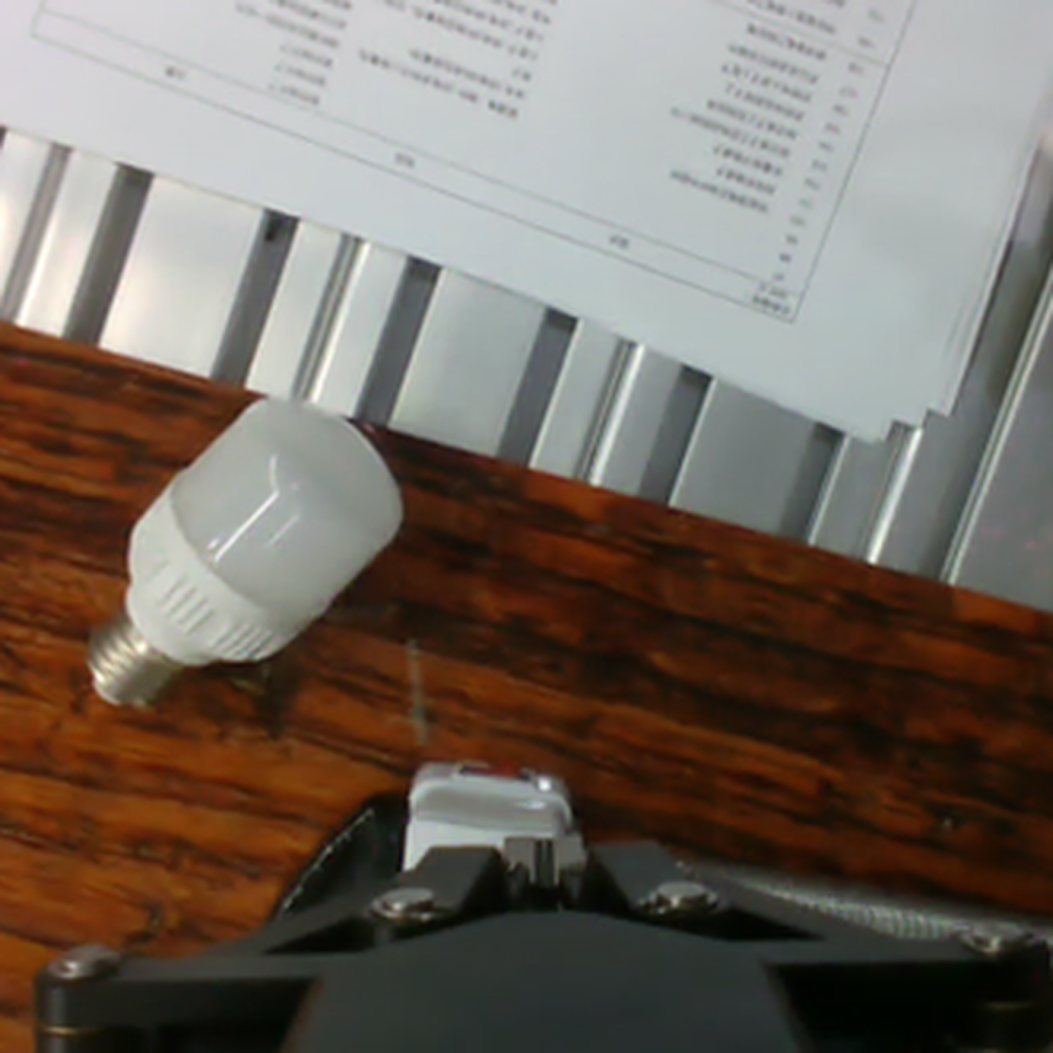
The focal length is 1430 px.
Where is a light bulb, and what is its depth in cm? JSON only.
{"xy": [264, 528], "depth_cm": 33.1}
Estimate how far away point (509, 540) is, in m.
0.385
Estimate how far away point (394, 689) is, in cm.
38.6
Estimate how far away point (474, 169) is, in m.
0.379
